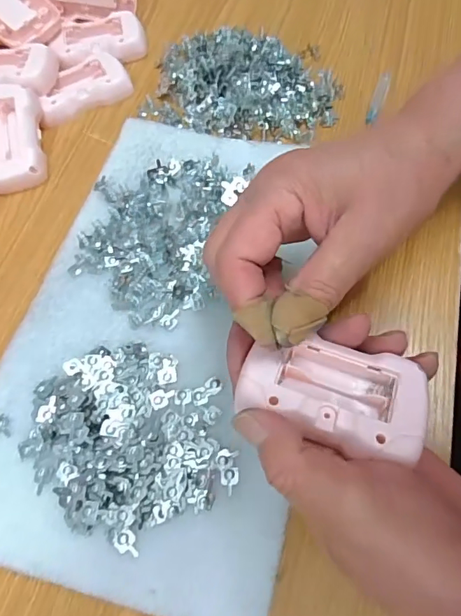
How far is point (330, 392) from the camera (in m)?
0.204
